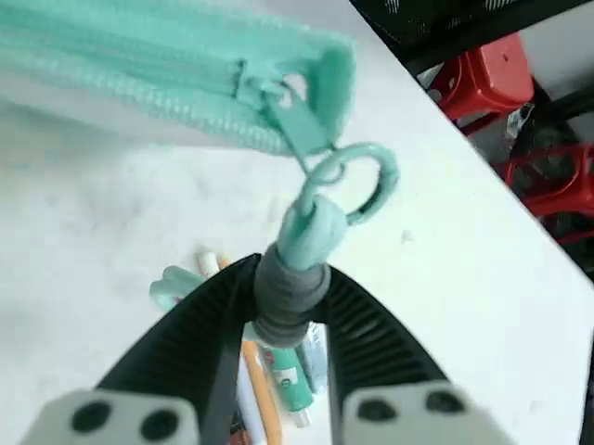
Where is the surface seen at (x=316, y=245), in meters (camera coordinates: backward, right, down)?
(-0.110, 0.002, 0.006)

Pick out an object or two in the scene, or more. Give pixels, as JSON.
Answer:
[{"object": "slider", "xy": [279, 102]}]

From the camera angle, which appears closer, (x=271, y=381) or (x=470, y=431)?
(x=470, y=431)

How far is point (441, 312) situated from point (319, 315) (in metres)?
0.297

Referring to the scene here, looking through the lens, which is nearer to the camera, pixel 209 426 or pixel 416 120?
pixel 209 426

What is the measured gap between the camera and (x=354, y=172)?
1.255 ft

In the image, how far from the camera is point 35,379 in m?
0.222

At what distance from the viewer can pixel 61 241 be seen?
24.6 centimetres

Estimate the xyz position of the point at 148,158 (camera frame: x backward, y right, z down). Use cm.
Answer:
(-28.8, -10.9, -4.5)

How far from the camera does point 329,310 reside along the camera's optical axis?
11.4cm

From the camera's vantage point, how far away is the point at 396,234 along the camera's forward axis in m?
0.387

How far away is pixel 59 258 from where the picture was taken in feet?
0.798

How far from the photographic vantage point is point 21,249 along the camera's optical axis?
0.768 ft

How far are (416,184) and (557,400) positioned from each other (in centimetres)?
26.8

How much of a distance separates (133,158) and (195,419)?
0.244 metres

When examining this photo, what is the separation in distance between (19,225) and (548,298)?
500mm

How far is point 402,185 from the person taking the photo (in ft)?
1.343

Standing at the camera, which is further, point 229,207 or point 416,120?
point 416,120
